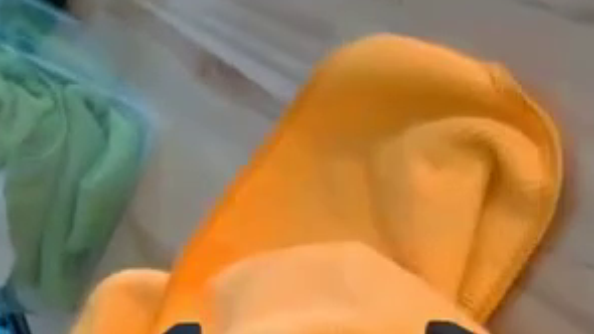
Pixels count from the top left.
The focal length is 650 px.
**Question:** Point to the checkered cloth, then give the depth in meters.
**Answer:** I'd need a view that shows the checkered cloth, and this one doesn't.

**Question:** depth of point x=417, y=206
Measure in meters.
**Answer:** 0.213 metres.

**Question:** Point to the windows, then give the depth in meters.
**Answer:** I can't spot any windows.

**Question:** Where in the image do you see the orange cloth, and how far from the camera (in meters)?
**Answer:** x=369, y=238, 0.234 metres

